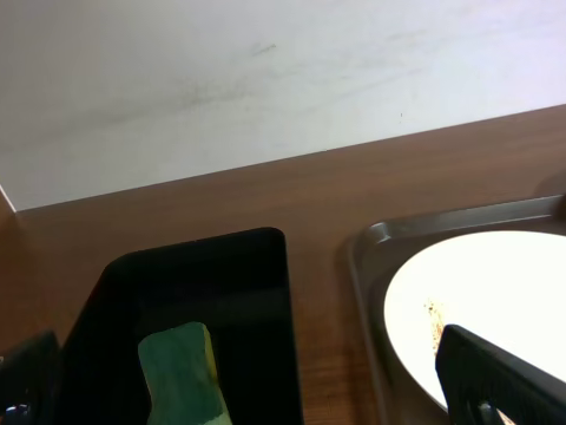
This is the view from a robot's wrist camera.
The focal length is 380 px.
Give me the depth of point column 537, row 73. 56.7 centimetres
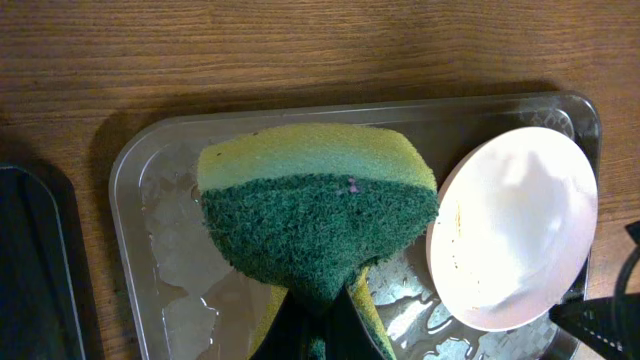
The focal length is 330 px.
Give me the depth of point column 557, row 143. 28.7 centimetres
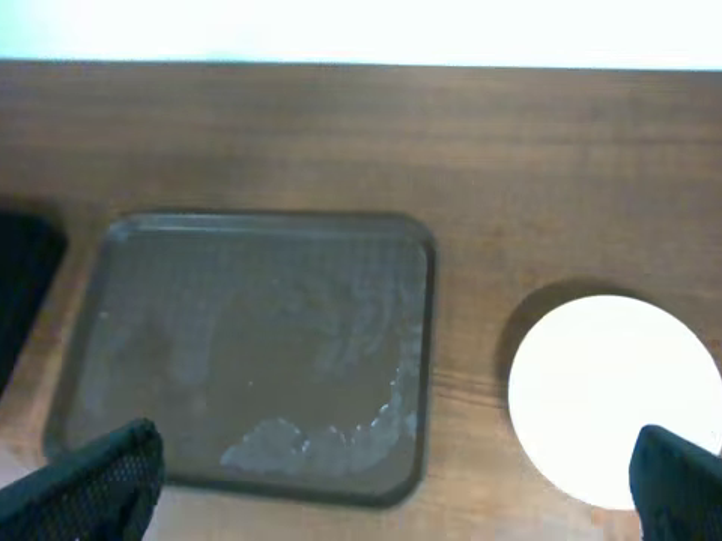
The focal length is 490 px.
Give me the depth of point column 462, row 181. 56.6 centimetres
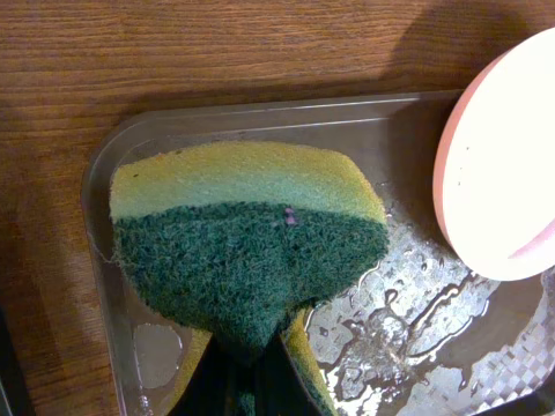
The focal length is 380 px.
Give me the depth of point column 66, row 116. 20.4 centimetres
